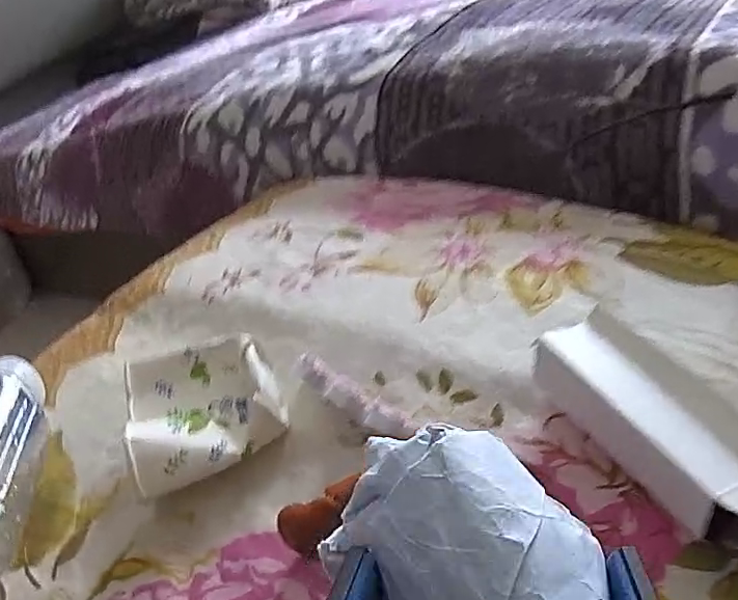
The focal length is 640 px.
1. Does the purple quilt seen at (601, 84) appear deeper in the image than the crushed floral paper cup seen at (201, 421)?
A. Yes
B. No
A
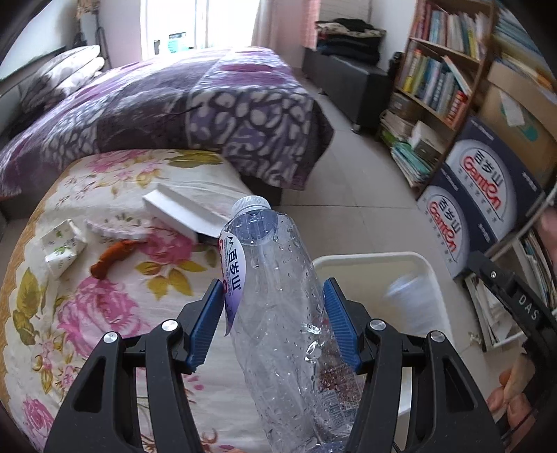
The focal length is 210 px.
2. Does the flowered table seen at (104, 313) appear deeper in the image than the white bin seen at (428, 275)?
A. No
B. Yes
A
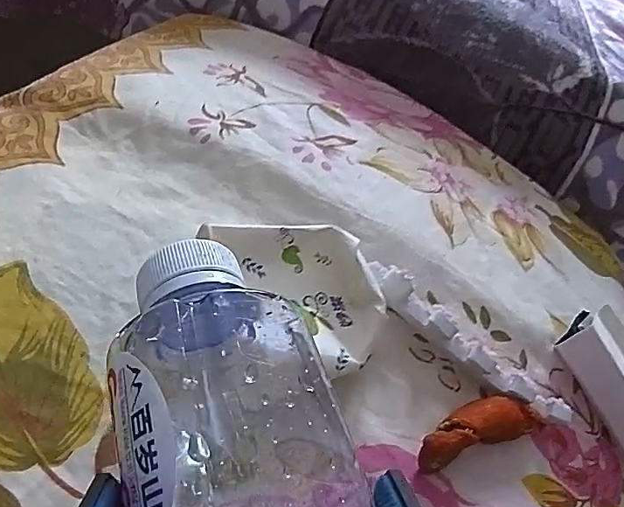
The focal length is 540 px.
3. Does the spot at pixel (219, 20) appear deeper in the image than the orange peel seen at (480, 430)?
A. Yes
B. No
A
